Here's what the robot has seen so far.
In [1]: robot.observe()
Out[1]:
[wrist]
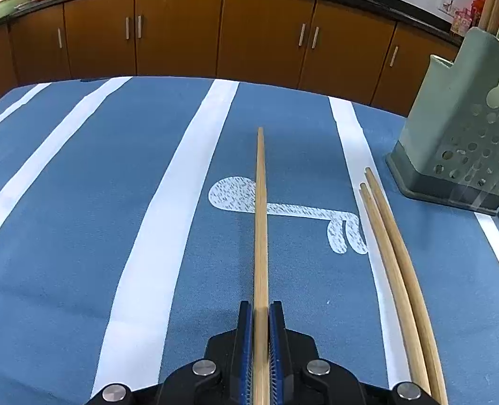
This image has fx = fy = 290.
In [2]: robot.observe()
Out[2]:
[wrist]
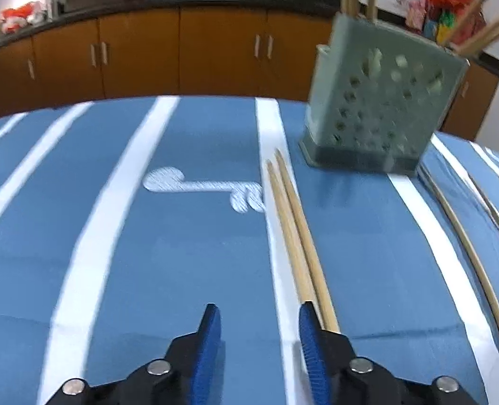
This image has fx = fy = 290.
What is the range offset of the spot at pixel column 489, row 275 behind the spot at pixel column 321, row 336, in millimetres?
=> 92 mm
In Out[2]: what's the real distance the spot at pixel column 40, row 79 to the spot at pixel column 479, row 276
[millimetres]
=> 1706 mm
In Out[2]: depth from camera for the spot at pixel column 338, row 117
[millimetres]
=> 236 mm
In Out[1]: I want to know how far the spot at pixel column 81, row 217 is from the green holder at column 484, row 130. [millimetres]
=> 277 mm
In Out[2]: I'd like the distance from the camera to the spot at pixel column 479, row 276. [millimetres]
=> 179 mm
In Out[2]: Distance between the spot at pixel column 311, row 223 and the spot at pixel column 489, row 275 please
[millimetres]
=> 169 mm
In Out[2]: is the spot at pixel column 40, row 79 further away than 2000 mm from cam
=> no
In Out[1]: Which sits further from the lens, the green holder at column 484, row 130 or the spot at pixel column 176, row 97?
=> the spot at pixel column 176, row 97
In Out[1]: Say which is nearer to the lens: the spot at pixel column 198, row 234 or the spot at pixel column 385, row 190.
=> the spot at pixel column 198, row 234
